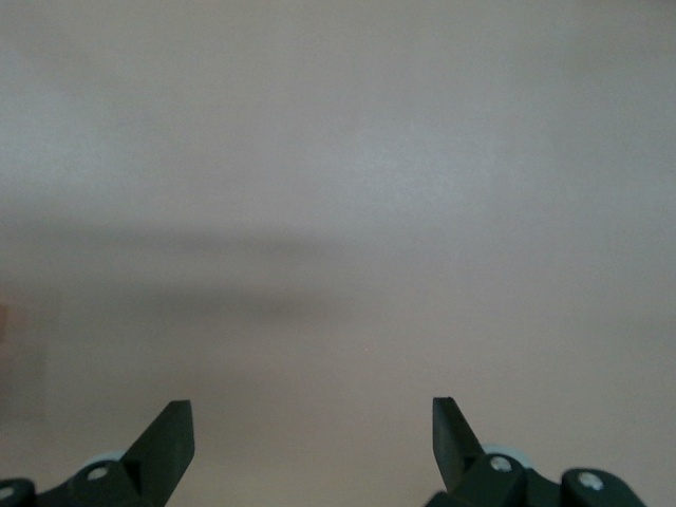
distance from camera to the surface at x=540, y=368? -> 61.1 centimeters.
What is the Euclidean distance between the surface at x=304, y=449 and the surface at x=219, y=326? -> 23.2 centimeters.
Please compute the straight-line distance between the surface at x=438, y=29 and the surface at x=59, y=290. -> 65.3 centimeters.
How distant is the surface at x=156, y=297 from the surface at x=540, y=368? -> 58.0 centimeters.
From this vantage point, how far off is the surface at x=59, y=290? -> 59.4 centimeters.
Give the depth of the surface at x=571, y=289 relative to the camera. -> 59.5 centimeters.
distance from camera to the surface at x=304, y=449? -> 62.9 centimeters.
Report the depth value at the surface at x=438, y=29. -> 54.8 centimeters.
